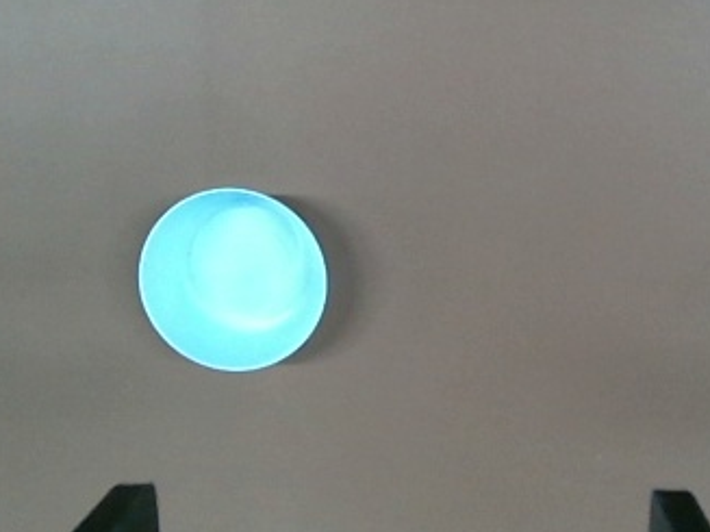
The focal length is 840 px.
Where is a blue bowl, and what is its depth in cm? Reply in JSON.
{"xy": [233, 270], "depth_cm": 57.5}
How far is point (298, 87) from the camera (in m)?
0.559
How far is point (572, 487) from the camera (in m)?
0.596
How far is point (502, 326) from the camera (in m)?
0.581
